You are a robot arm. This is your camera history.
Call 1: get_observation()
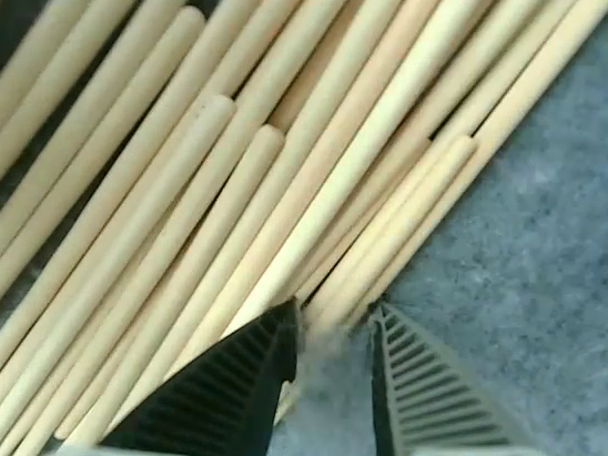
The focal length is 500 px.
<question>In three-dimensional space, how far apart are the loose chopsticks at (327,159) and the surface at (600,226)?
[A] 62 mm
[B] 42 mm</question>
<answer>A</answer>
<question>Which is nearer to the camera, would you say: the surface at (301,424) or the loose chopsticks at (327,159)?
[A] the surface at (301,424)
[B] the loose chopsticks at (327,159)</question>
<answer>B</answer>
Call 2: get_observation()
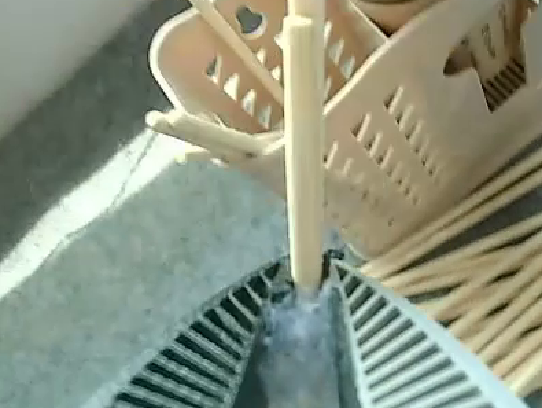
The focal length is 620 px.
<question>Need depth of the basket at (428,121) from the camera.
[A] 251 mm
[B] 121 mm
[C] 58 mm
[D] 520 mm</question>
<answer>A</answer>
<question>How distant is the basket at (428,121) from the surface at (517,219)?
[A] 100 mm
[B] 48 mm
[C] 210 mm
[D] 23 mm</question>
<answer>A</answer>
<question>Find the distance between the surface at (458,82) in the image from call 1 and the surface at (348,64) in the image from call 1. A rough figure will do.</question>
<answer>22 mm</answer>
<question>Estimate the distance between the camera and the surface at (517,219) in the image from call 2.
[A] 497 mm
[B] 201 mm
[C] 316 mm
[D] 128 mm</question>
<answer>C</answer>
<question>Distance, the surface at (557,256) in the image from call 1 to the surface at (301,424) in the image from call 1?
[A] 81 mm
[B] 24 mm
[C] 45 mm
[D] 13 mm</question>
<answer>A</answer>
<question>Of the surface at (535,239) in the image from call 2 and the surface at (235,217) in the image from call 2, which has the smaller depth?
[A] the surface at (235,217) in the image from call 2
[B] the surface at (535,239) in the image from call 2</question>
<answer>B</answer>
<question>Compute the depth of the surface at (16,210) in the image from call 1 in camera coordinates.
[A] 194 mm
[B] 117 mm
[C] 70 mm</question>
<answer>B</answer>
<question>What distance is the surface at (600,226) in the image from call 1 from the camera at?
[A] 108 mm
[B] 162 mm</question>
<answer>A</answer>
